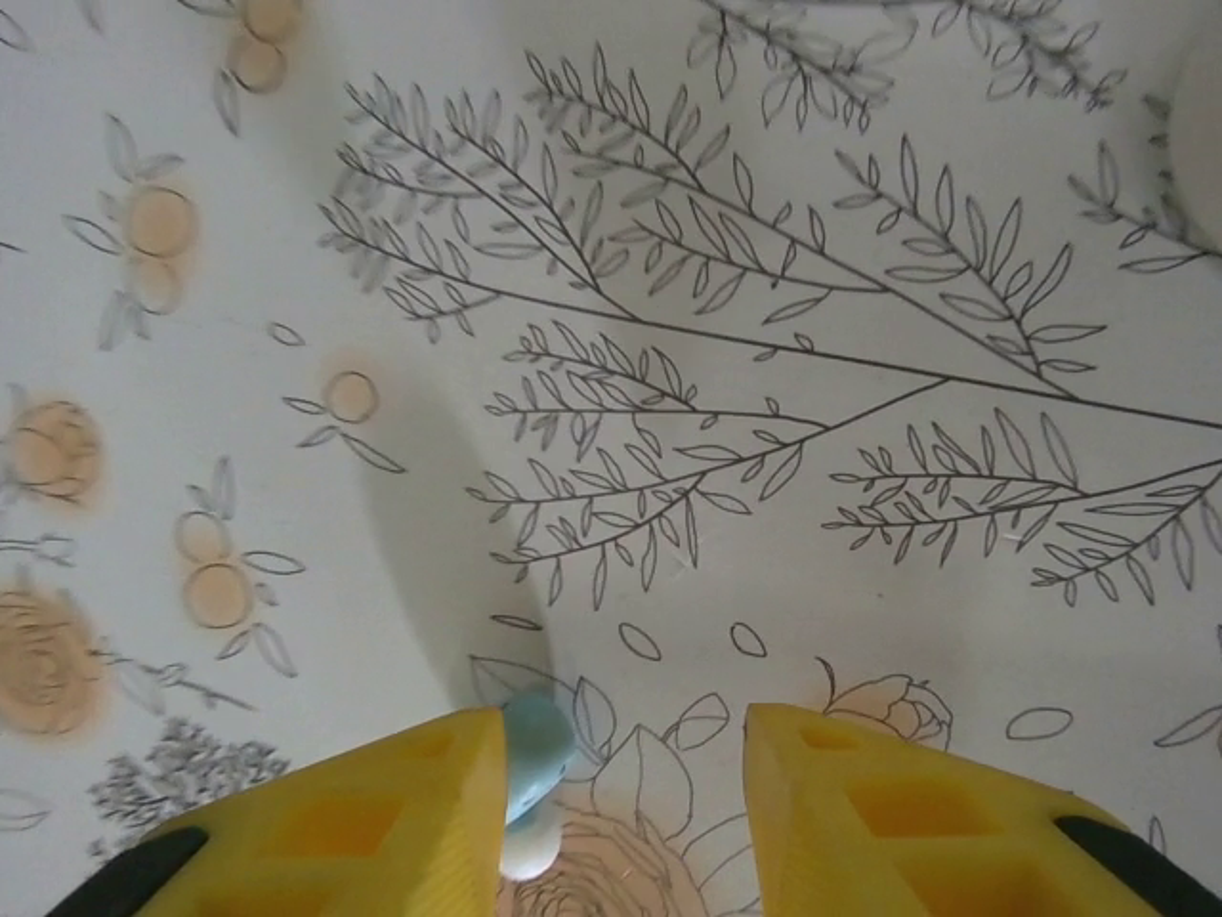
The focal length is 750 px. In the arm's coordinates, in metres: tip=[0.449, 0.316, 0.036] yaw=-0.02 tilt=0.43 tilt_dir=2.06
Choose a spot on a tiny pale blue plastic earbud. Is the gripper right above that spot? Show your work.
Tiny pale blue plastic earbud: pixel (541, 744)
Spot straight below the gripper: (649, 692)
Error right in the image ≈ -0.015 m
Error up in the image ≈ -0.006 m
Image right, in the arm's axes = (cos(yaw), sin(yaw)) = (cos(-0.02), sin(-0.02)) = (1.000, -0.020)
Image up, in the arm's axes = (-sin(yaw), cos(yaw)) = (0.020, 1.000)
Move = error right × image right + error up × image up = -0.015 × (1.000, -0.020) + (-0.006) × (0.020, 1.000) = (-0.015, -0.006) m
Goal = tip + move = (0.449, 0.316) + (-0.015, -0.006) = (0.434, 0.310) m
Length of the move = √((-0.015)² + (-0.006)²) = 0.016 m
Lined up (within 0.02 m)? 0.016 < 0.02, so yes
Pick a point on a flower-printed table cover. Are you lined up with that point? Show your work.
Flower-printed table cover: pixel (676, 362)
Spot straight below the gripper: (649, 692)
Error right in the image ≈ 0.005 m
Error up in the image ≈ 0.048 m
Image right, in the arm's axes = (cos(yaw), sin(yaw)) = (cos(-0.02), sin(-0.02)) = (1.000, -0.020)
Image up, in the arm's axes = (-sin(yaw), cos(yaw)) = (0.020, 1.000)
Move = error right × image right + error up × image up = 0.005 × (1.000, -0.020) + 0.048 × (0.020, 1.000) = (0.006, 0.048) m
Goal = tip + move = (0.449, 0.316) + (0.006, 0.048) = (0.455, 0.364) m
Length of the move = √(0.006² + 0.048²) = 0.048 m
Lined up (within 0.02 m)? 0.048 ≥ 0.02, so no
